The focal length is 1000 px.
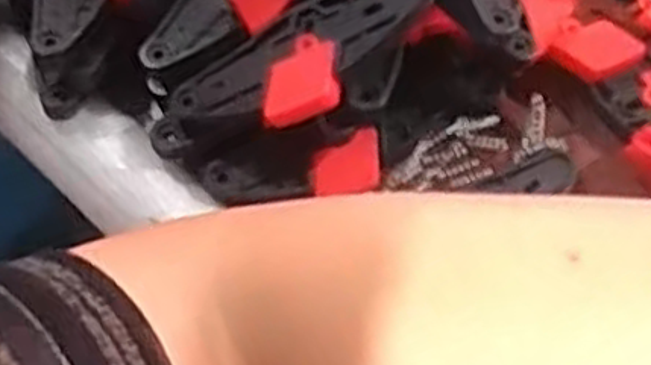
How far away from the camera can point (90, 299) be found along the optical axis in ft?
0.832

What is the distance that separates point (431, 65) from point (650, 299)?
25.7 cm

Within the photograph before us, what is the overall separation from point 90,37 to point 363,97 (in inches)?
5.42

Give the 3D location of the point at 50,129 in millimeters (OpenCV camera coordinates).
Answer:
(-131, -25, 498)

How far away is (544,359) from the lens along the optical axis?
0.242 meters

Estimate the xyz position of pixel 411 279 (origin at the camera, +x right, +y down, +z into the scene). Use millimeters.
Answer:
(22, 24, 249)

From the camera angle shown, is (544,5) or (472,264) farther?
(544,5)

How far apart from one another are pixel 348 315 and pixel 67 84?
28.3cm

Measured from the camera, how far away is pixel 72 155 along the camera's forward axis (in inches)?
19.65

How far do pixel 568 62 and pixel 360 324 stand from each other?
0.875 ft

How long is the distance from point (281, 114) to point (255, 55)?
36 mm

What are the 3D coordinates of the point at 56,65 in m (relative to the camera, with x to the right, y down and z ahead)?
(-0.125, -0.055, 0.489)

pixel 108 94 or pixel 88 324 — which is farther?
pixel 108 94

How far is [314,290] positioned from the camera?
10.01 inches

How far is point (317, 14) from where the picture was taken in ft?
1.489

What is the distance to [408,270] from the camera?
25.0 cm

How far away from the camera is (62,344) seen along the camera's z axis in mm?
245

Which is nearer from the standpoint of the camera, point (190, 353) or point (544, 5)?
point (190, 353)

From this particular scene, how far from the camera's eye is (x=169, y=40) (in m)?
0.484

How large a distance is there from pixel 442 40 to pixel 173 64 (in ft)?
0.423

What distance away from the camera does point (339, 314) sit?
25.3 centimetres
